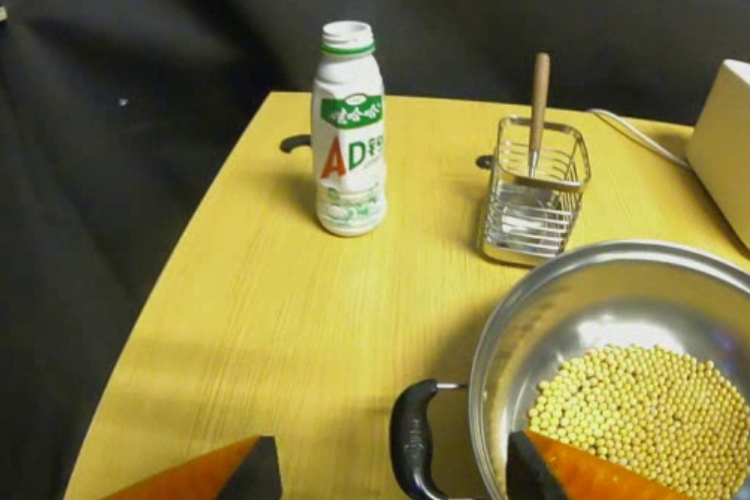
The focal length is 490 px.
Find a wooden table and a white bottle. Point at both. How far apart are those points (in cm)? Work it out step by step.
Wooden table: pixel (318, 351), depth ≈ 33.3 cm
White bottle: pixel (348, 130), depth ≈ 35.2 cm
Difference across the image ≈ 18.4 cm
Depth difference = 35.2 - 33.3 = 1.9 cm
Straight-line distance = √(difference across the image² + depth difference²) = √(18.4² + 1.9²) = 18.5 cm
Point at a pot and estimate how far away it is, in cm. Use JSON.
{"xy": [662, 382], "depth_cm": 30.7}
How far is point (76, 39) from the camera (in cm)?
54.0
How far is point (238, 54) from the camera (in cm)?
63.8
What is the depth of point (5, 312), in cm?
48.8
